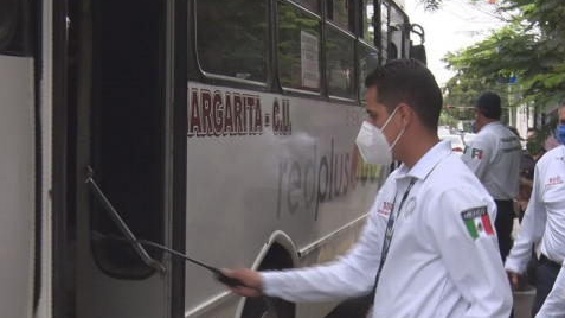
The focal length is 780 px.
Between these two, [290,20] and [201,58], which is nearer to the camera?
[201,58]

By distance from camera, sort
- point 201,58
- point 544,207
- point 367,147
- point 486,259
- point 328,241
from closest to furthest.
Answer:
point 486,259
point 367,147
point 201,58
point 544,207
point 328,241

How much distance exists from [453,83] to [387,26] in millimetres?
6136

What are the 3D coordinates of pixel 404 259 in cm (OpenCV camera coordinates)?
(37, 30, 237)

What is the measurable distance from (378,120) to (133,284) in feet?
3.84

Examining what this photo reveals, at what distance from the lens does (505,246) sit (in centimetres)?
756

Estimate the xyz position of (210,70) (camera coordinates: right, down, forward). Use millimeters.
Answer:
(-329, -400, 3551)

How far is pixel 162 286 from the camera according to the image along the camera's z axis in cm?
301

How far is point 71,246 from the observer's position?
10.00ft

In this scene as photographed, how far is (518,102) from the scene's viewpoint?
800 cm

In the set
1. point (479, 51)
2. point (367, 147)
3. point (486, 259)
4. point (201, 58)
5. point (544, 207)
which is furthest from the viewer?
point (479, 51)

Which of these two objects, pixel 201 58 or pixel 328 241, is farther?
pixel 328 241

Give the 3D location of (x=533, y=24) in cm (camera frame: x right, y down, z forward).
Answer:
(213, -114, 681)

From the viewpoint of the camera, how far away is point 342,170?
6.21 metres

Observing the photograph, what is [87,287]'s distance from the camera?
3.09m

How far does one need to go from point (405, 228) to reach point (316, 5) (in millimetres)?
3350

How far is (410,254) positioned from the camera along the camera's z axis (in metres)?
2.36

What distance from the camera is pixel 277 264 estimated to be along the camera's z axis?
15.0 feet

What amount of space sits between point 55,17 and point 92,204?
2.94 feet

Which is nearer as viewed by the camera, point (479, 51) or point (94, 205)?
point (94, 205)

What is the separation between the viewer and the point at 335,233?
5926 millimetres

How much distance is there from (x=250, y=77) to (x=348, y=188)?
2549 millimetres

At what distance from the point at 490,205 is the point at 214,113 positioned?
1549mm
